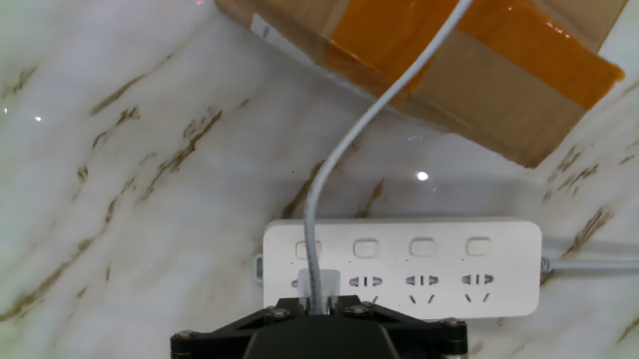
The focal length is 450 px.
pixel <172, 129> depth value ... 34 cm.
pixel <451, 148> camera range ... 36 cm.
pixel <252, 288> camera distance ... 36 cm.
range to pixel <262, 274> ... 36 cm.
